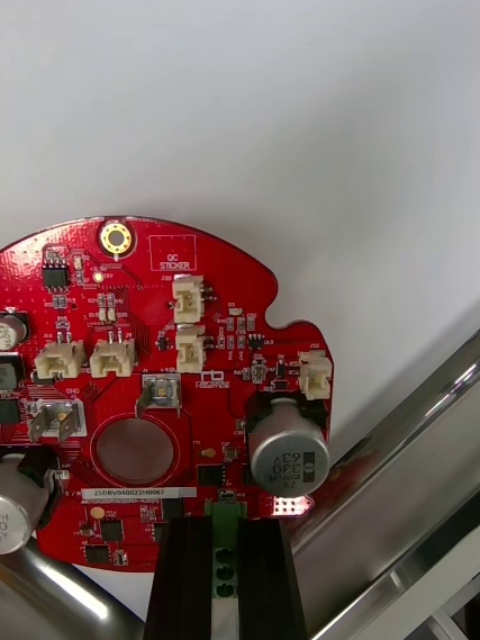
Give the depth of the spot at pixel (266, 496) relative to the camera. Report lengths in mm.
~111 mm

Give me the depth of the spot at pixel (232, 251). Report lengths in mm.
~98 mm

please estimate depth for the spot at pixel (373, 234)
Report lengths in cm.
~12 cm

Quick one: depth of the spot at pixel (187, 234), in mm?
~96 mm

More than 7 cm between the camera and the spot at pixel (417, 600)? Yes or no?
yes

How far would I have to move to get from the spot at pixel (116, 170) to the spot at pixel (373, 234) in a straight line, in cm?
~7 cm

